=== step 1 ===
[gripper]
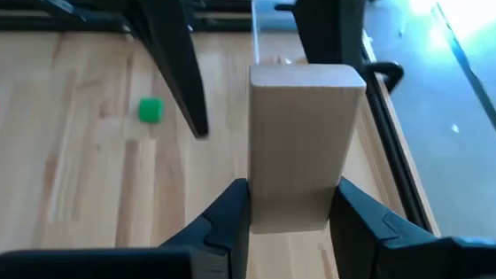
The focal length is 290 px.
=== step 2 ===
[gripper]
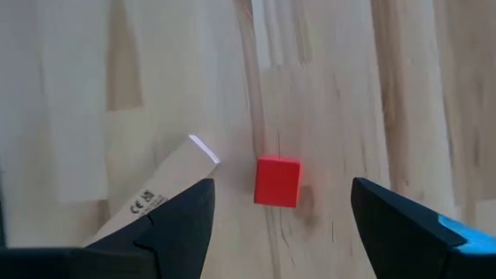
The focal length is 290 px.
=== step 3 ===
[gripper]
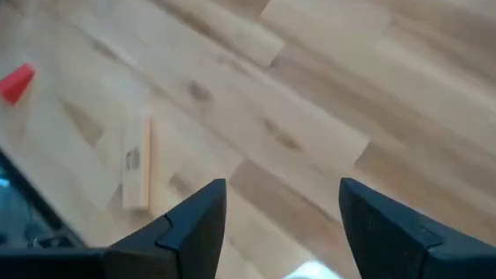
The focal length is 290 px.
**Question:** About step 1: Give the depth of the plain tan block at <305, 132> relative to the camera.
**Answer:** 8 cm

